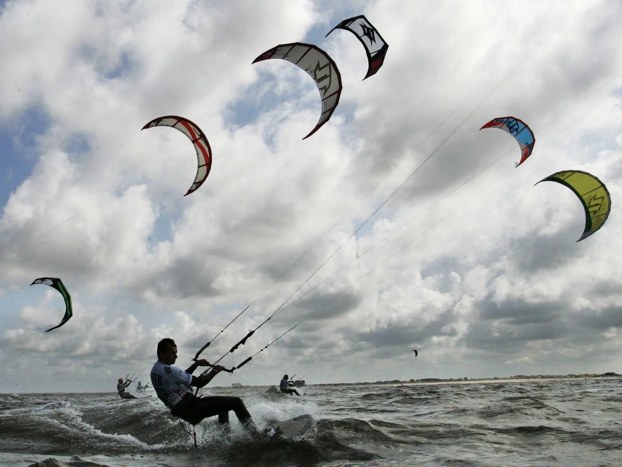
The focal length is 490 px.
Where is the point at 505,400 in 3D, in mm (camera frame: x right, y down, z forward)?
(5212, 4474, 13188)

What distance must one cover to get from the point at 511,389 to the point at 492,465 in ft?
68.8

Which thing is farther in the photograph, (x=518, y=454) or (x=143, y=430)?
(x=143, y=430)

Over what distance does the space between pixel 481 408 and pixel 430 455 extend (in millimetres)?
6268

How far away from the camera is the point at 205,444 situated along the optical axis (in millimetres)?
6715

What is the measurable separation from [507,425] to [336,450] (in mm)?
3706

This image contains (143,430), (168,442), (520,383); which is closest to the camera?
(168,442)

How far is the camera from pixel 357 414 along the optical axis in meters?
10.7

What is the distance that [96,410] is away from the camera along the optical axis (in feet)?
48.4

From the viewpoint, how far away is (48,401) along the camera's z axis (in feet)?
81.3

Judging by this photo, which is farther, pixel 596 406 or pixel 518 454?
pixel 596 406

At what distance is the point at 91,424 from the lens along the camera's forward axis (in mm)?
10699

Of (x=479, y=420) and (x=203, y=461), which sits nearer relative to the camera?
(x=203, y=461)

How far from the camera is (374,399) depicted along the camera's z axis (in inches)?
713

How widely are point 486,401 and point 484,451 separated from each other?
8.69 metres

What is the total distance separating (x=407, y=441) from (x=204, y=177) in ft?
32.5

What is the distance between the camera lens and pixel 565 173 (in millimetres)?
13369

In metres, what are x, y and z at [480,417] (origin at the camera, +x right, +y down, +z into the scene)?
(3.14, 3.41, 9.12)

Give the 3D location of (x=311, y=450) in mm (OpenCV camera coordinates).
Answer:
(1, 2431, 5505)

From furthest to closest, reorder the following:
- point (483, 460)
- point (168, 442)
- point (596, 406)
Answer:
point (596, 406) → point (168, 442) → point (483, 460)

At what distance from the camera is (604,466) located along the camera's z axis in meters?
4.41

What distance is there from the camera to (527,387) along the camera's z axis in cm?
2781

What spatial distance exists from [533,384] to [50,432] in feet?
122
